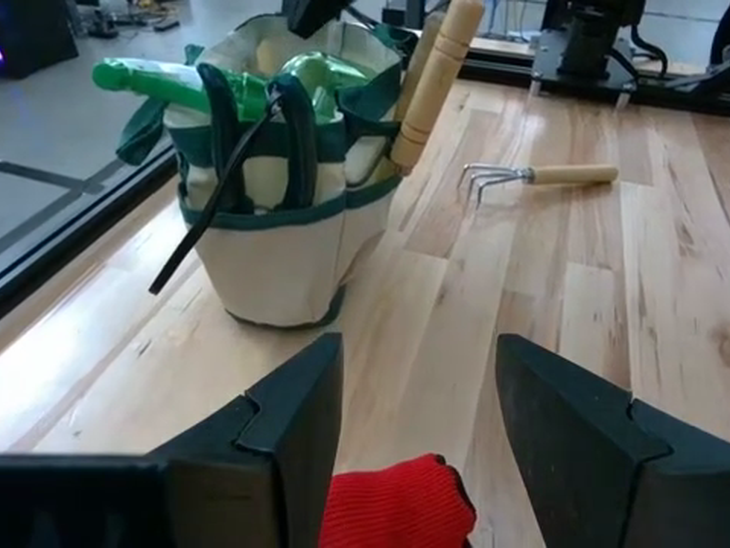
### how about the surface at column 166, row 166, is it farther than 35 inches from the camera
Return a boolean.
False

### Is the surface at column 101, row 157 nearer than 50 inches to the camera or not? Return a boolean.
False

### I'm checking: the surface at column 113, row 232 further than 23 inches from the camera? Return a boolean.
False

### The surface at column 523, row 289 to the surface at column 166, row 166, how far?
Approximately 13.5 inches.

